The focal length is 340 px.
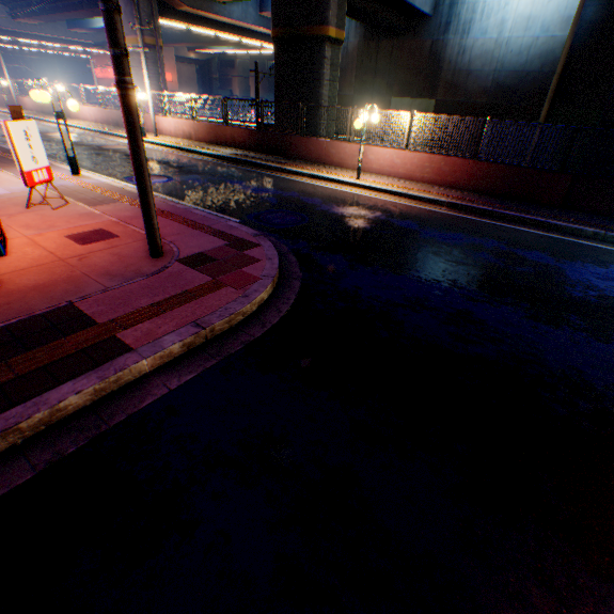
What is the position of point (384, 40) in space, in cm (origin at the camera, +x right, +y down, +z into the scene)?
(498, -1690, 2156)

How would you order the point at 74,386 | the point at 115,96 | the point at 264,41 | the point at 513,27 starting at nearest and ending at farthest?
the point at 74,386
the point at 513,27
the point at 264,41
the point at 115,96

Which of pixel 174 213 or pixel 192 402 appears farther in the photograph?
pixel 174 213

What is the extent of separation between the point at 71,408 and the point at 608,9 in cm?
2708

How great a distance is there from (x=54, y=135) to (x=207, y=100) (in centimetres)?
4907

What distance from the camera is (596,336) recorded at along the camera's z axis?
184 inches

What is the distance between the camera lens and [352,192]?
1175 centimetres

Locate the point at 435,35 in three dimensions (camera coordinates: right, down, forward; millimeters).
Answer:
(7545, -15884, 19827)

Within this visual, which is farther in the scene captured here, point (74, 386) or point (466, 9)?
point (466, 9)

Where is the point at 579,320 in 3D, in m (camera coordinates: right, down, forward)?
(4.14, 0.21, 5.02)

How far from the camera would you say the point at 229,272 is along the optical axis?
5.37 meters

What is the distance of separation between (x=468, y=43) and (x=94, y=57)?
60.1 meters

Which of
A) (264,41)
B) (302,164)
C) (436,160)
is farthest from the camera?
(264,41)

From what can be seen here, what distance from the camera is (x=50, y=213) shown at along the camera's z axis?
746 centimetres

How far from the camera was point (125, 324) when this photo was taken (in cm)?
407

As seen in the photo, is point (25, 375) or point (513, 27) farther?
point (513, 27)

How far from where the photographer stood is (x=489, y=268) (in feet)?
21.6

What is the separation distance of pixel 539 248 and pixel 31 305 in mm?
9579

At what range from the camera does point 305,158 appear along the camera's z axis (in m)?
15.4

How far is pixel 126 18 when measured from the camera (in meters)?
21.6

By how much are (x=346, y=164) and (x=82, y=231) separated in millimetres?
10686

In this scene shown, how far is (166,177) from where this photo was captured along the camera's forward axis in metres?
12.1

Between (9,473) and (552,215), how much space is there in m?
12.4
